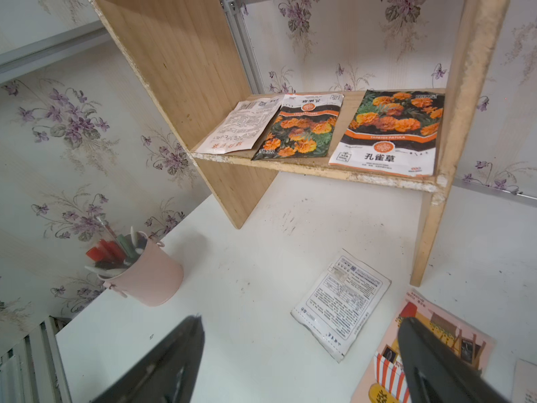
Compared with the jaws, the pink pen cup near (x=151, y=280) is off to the left.
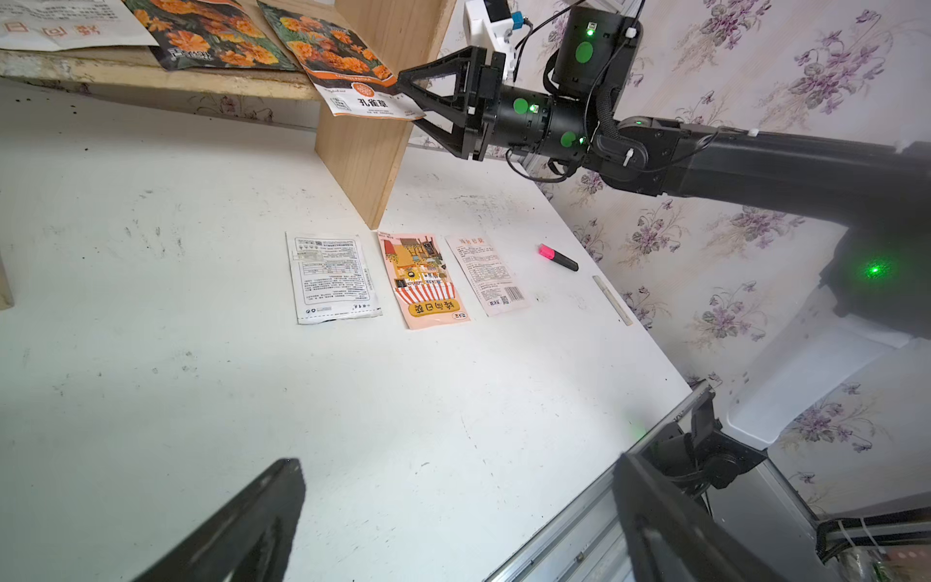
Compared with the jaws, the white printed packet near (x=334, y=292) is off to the left.
